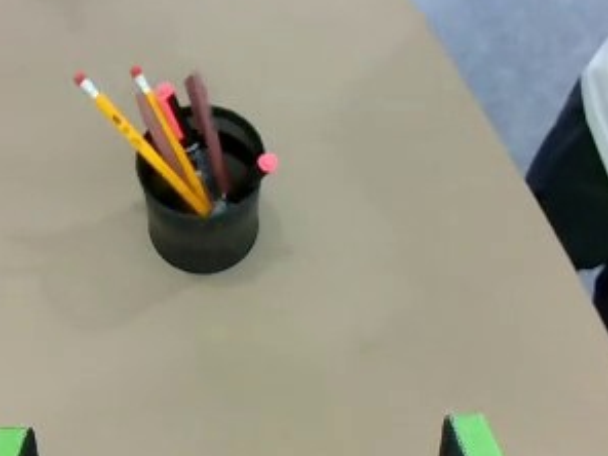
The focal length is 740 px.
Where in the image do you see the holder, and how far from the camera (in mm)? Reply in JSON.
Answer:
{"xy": [202, 216], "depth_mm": 456}

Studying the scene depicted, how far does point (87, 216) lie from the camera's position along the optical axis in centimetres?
54.8

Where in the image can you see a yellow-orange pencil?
(140, 140)

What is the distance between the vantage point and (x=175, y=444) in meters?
0.48

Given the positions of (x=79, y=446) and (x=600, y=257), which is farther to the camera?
(x=600, y=257)

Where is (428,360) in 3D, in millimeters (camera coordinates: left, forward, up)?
(-90, 527, -95)

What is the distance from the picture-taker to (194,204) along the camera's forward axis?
1.588ft

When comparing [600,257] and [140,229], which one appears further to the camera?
[600,257]

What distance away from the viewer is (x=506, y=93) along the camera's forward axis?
5.928 feet

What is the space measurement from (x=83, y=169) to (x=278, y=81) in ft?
0.58

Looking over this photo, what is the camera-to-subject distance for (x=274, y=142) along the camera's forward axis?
23.20 inches

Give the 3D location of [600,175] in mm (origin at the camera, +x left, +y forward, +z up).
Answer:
(-331, 785, 58)

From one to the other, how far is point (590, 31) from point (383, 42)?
60.29 inches

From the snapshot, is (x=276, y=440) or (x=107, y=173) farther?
(x=107, y=173)

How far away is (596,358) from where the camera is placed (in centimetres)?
53.8

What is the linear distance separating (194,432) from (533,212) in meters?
0.31

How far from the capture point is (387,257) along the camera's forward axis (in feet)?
1.83

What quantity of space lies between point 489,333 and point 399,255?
0.294 feet

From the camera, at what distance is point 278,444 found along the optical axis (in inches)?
19.36
